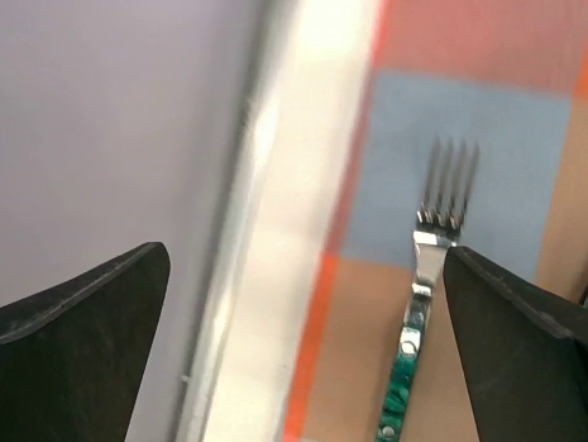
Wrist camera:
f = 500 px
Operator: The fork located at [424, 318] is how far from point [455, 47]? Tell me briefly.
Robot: It's about 14.6cm.
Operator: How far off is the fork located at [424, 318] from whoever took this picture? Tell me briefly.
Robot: I'd estimate 26.1cm.
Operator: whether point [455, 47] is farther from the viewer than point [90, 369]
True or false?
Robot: true
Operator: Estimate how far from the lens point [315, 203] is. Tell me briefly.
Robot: Estimated at 28.8cm.
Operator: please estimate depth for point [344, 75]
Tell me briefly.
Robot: Close to 28.2cm.
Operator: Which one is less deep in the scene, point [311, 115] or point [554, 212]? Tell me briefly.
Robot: Looks like point [554, 212].
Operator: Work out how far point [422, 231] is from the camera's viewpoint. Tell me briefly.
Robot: Maybe 26.2cm.
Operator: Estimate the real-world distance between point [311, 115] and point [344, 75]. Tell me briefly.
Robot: Looks like 3.0cm.
